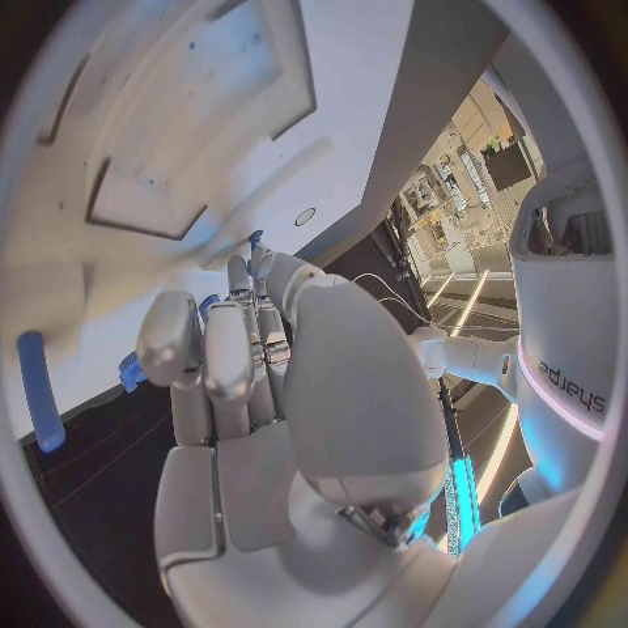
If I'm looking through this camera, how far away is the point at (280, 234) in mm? 166 mm
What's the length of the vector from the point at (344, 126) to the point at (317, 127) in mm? 23 mm
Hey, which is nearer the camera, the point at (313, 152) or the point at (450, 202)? the point at (313, 152)
